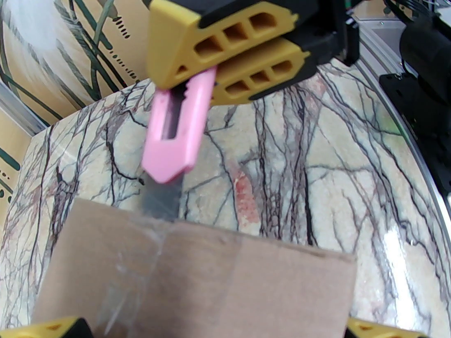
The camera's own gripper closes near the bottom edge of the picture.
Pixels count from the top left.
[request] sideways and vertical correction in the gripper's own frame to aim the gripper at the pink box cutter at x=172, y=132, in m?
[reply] 0.008m to the left and 0.058m up.
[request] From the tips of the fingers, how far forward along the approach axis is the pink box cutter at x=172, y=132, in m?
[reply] About 0.051m.
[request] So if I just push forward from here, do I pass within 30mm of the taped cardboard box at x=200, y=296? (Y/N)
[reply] Y
